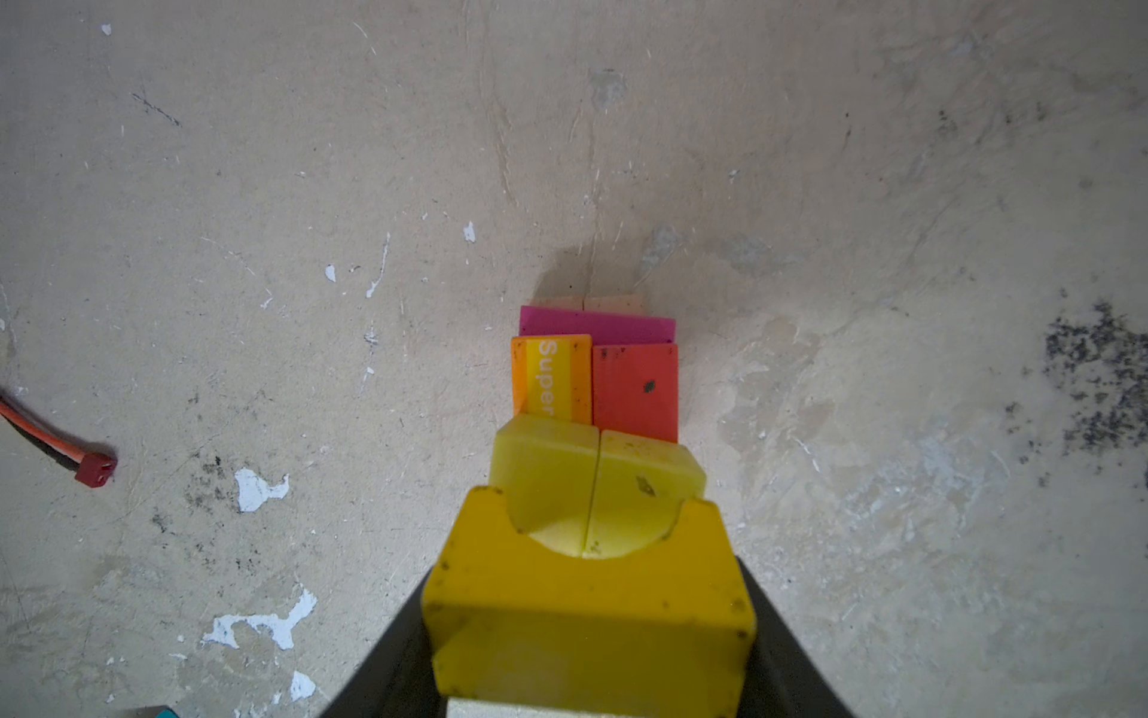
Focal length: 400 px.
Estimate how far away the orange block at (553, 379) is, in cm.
14.2
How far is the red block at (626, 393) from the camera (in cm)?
13.6
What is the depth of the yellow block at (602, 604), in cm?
7.0
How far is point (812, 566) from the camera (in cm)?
17.9
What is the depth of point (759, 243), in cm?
17.5
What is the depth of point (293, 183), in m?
0.196
